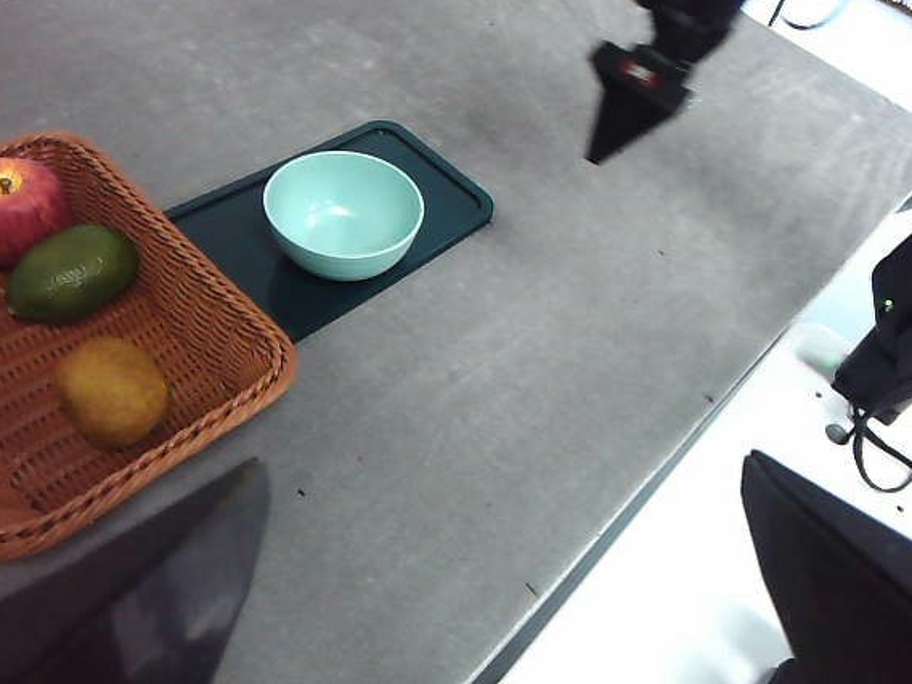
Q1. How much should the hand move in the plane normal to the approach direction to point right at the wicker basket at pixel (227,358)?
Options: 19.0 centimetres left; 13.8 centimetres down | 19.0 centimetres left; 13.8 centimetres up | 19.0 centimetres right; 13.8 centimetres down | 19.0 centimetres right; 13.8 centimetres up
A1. 19.0 centimetres left; 13.8 centimetres down

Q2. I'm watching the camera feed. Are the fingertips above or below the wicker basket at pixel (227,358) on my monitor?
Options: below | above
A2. below

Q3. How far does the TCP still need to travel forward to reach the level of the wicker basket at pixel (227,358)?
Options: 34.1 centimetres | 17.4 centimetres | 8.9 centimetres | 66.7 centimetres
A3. 34.1 centimetres

